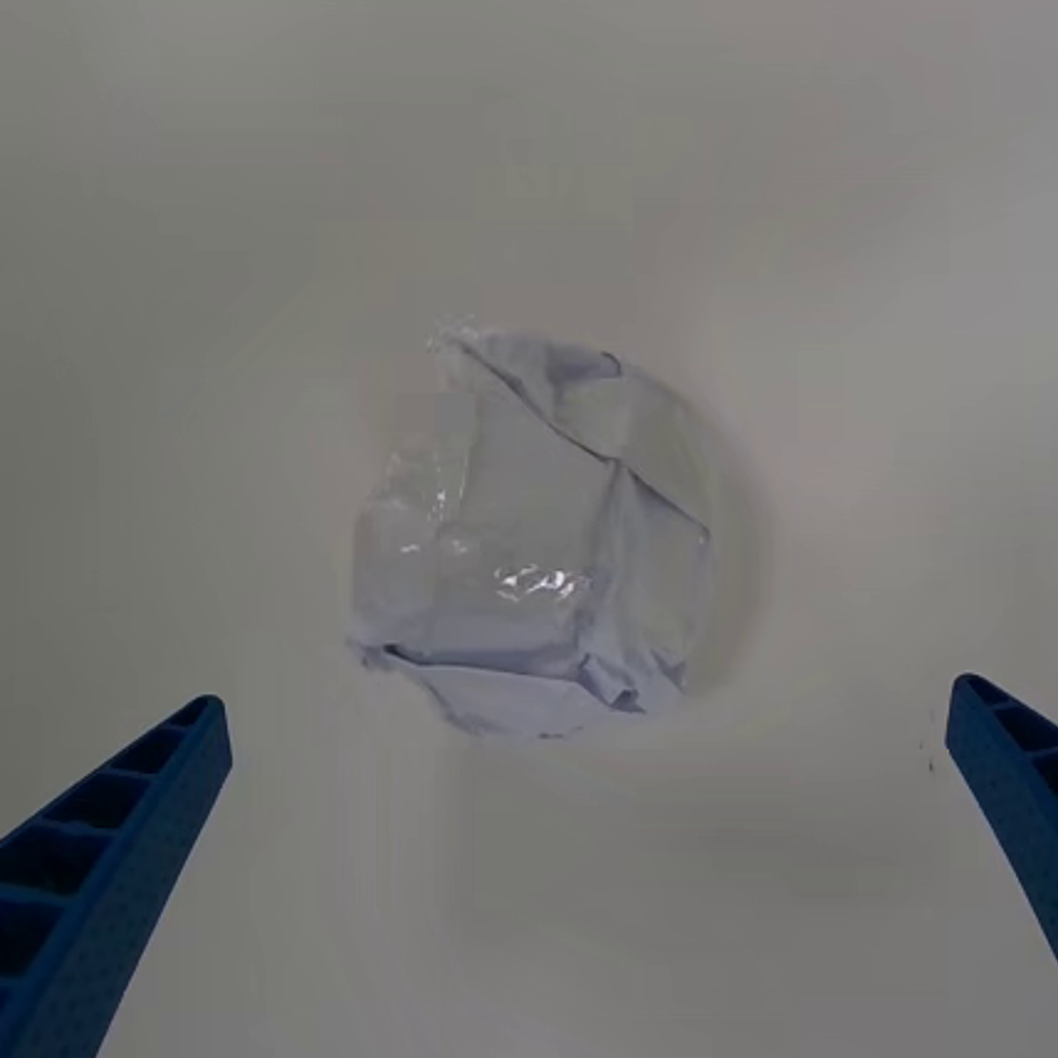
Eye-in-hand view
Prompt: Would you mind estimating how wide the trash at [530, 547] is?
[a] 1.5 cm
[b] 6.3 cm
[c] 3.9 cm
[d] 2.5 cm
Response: b

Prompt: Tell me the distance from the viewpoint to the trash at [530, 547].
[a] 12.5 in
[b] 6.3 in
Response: b

